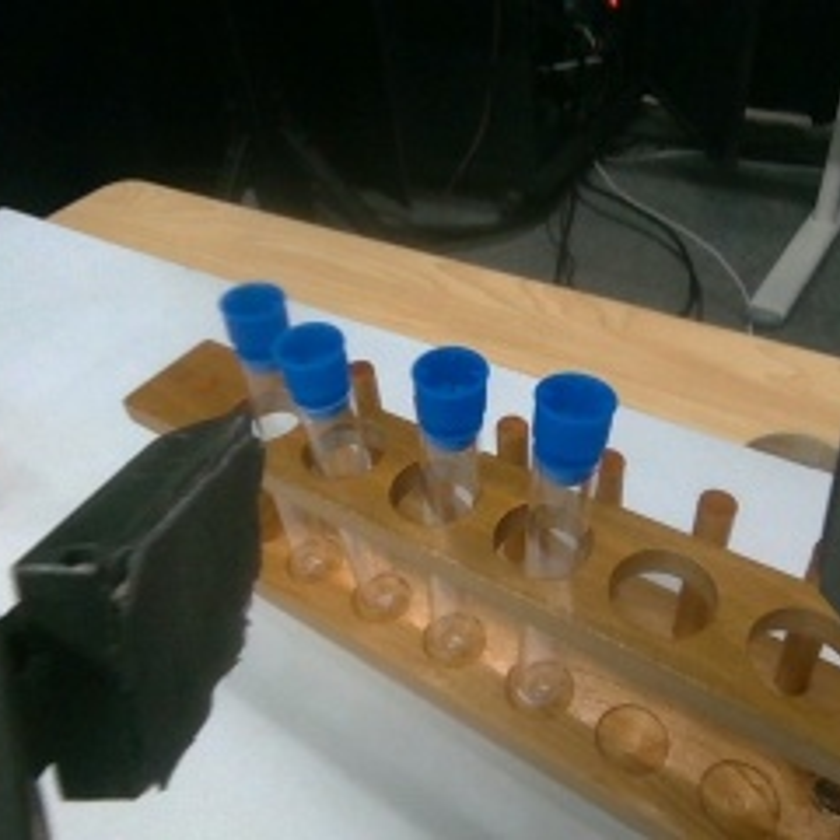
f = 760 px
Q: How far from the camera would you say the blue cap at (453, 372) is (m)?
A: 0.163 m
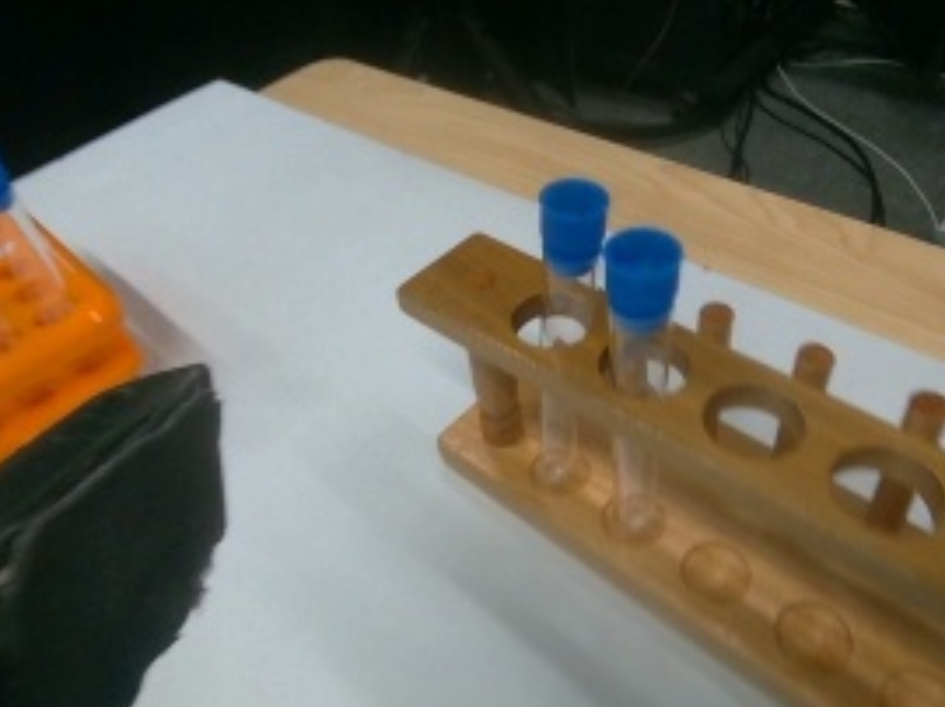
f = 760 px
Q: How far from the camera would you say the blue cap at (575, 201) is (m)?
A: 0.174 m
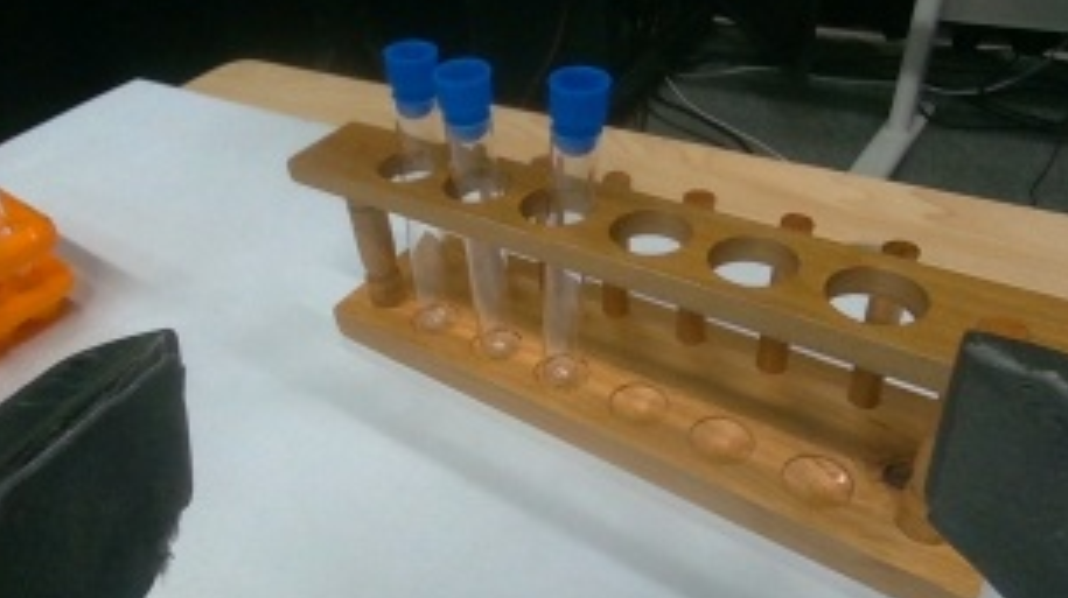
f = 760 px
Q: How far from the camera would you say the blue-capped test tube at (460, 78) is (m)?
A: 0.216 m
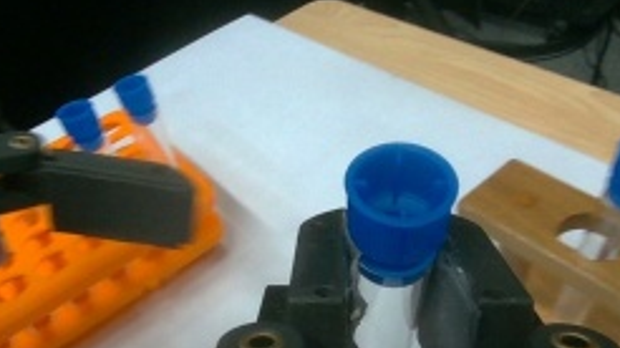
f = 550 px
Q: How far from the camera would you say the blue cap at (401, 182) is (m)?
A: 0.073 m
